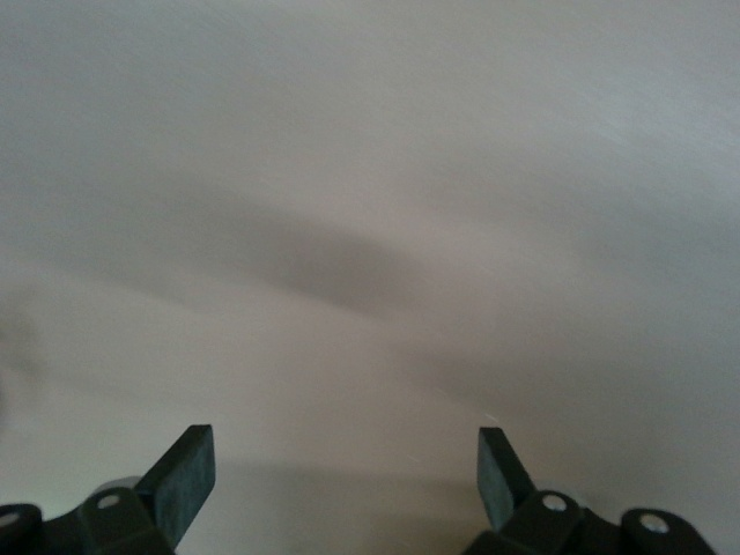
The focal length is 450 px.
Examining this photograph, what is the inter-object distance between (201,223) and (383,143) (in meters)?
0.104

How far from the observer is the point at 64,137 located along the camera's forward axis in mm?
224

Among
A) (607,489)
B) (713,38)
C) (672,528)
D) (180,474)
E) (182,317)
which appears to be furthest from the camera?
(607,489)

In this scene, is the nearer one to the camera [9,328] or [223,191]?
[223,191]

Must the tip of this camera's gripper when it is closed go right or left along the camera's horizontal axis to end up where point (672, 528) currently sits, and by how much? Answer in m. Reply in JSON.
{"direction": "right", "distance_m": 0.072}

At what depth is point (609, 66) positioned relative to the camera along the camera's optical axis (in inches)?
7.41

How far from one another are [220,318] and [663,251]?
0.236 m

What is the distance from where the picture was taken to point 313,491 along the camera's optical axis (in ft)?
1.007

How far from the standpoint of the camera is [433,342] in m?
0.251

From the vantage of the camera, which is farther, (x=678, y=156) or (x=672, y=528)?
(x=678, y=156)

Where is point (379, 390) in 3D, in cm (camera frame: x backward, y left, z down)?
(-26.7, -0.4, 6.4)

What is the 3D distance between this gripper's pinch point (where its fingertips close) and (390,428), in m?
0.119

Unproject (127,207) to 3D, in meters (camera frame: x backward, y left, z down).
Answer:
(-0.236, 0.130, -0.040)

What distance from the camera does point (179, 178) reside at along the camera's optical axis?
0.744ft

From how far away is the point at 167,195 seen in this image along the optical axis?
231mm

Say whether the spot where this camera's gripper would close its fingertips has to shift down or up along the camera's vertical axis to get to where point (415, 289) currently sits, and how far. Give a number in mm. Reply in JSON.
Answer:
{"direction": "up", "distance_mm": 58}

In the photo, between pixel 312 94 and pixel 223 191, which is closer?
pixel 312 94

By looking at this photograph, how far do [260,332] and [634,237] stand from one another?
0.666 ft

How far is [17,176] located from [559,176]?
27.6cm

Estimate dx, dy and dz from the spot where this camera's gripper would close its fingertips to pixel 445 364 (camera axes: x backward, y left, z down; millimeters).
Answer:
(-92, -51, -15)

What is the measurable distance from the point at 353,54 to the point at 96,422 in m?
0.285

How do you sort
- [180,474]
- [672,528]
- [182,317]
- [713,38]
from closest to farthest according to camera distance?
[672,528] → [180,474] → [713,38] → [182,317]

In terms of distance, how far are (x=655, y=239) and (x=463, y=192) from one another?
0.315 ft

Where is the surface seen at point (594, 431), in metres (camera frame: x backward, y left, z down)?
(-0.264, -0.131, 0.089)

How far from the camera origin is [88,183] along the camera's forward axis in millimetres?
232

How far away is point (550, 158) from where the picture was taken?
0.205 meters

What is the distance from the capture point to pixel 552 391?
0.256m
